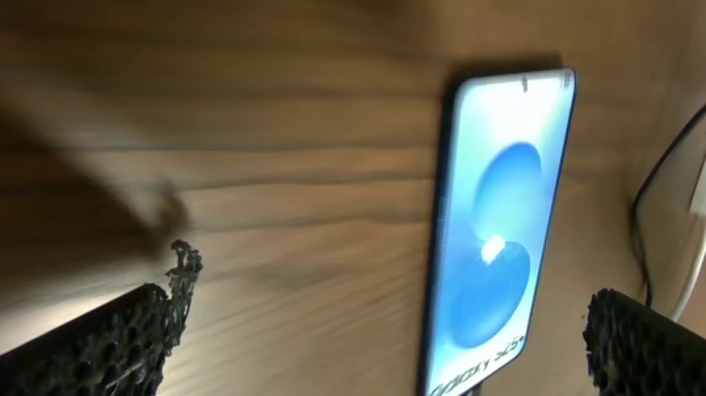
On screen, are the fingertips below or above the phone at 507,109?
Below.
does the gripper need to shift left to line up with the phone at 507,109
No.
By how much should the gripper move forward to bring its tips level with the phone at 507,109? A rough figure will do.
3 in.
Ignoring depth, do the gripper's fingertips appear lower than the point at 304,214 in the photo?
Yes.
